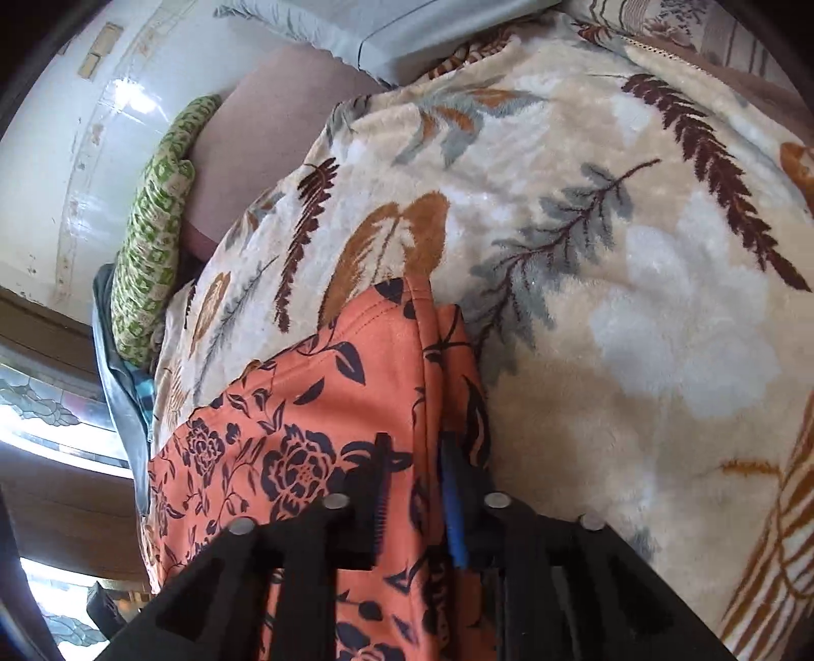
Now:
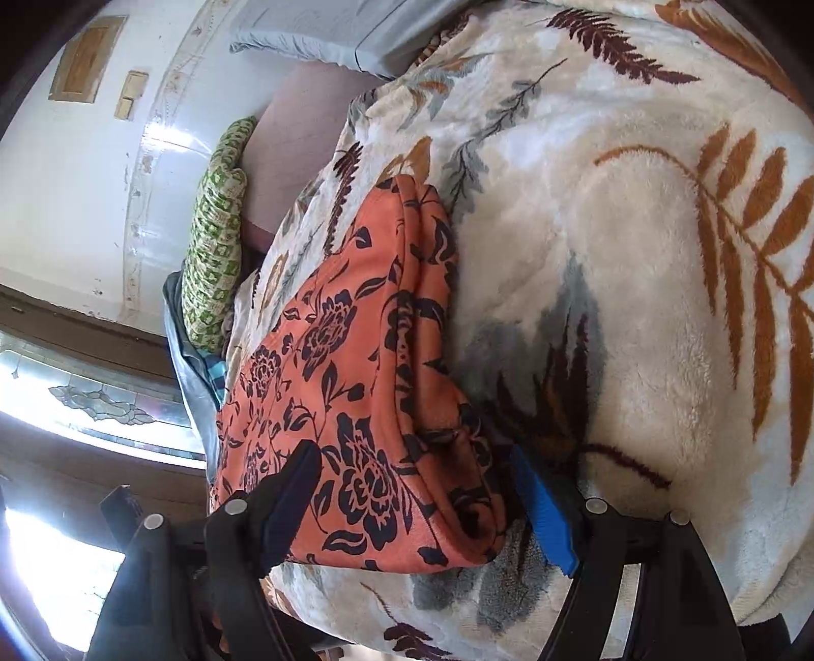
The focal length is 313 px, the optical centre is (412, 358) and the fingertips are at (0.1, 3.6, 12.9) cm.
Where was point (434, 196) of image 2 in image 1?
[462, 331]
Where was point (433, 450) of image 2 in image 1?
out of view
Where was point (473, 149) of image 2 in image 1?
[533, 277]
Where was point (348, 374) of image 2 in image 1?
[354, 582]
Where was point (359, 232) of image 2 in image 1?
[343, 348]
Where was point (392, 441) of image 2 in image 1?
out of view
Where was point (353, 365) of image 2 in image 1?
[361, 576]
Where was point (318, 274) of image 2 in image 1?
[276, 371]
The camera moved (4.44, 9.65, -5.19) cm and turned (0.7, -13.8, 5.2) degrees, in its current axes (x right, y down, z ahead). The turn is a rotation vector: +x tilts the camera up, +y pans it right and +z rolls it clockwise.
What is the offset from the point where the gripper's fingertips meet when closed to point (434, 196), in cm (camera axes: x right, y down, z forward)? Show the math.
Same point in image 1: (462, 331)
Lens distortion: too large to triangulate
Depth by eye ≈ 19.4 cm
Right of the camera ≈ 1.5 cm
Down from the camera ≈ -11.1 cm
Offset = (right, down, depth) - fingertips = (1.5, -11.1, 19.4) - (0.1, 3.6, 12.9) = (1.4, -14.7, 6.5) cm
Between the fingers? no
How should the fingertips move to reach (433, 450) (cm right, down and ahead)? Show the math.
Same point in image 1: out of view, so can't triangulate
Depth by eye ≈ 11.3 cm
Right of the camera ≈ 0.8 cm
Down from the camera ≈ 3.5 cm
Offset = (right, down, depth) - fingertips = (0.8, 3.5, 11.3) - (0.1, 3.6, 12.9) = (0.7, -0.1, -1.6) cm
Between the fingers? yes
